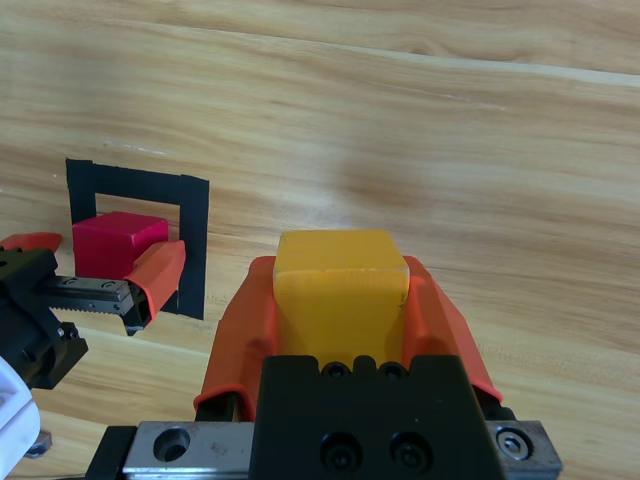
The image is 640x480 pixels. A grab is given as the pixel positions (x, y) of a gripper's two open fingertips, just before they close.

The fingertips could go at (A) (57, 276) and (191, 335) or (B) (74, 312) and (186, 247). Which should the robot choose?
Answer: A

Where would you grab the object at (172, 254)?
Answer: [[51, 256], [193, 325]]

